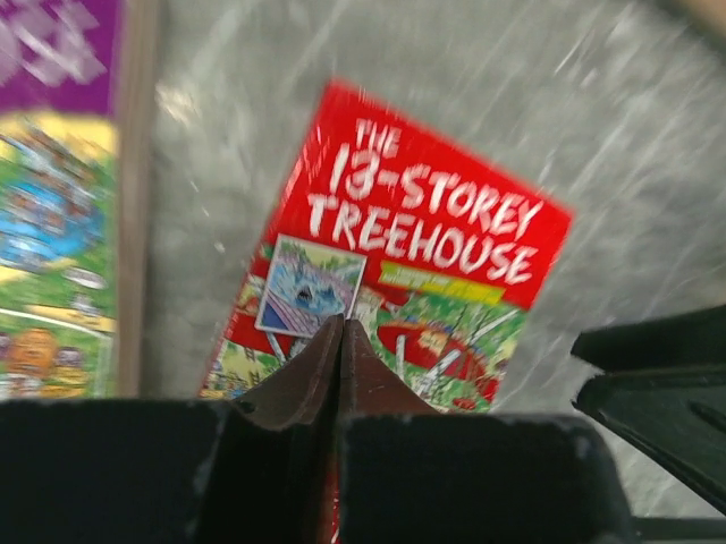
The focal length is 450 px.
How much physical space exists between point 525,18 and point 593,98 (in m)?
0.060

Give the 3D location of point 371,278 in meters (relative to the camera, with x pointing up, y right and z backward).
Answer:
(-0.001, 0.004, -0.190)

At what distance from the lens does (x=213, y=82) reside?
170 millimetres

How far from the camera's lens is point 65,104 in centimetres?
12.3

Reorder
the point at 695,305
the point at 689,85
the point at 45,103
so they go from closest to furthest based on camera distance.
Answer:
the point at 45,103
the point at 689,85
the point at 695,305

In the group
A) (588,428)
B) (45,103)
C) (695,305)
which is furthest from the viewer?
(695,305)

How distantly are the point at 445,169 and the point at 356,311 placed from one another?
0.071 meters

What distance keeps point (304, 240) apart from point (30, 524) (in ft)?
0.497

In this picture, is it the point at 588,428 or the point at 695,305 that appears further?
the point at 695,305

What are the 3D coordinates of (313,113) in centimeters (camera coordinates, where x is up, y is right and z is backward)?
(6.8, -2.0, -18.6)

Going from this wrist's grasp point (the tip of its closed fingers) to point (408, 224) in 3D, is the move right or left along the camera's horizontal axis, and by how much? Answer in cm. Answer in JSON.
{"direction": "right", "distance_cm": 2.6}

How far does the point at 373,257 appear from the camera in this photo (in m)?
0.188

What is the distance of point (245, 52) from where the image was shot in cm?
17.3

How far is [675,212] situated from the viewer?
280 millimetres

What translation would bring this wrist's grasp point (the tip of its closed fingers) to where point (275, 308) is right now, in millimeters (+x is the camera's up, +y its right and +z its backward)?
(4, -29, -29)

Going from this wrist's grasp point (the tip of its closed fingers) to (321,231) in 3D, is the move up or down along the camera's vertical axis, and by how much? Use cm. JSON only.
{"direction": "up", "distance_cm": 3.5}

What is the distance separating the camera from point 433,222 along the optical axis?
19.3cm

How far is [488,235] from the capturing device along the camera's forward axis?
20.1cm

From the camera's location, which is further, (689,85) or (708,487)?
(689,85)

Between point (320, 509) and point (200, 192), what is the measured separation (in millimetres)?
138

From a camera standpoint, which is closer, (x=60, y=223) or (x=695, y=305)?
(x=60, y=223)

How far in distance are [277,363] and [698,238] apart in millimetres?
288

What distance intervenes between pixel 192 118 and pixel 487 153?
0.452 ft

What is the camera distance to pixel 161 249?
0.572 ft

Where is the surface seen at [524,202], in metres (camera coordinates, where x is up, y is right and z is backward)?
(0.033, 0.074, -0.201)

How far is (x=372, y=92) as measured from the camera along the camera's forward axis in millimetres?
194

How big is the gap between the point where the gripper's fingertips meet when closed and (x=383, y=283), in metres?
0.048
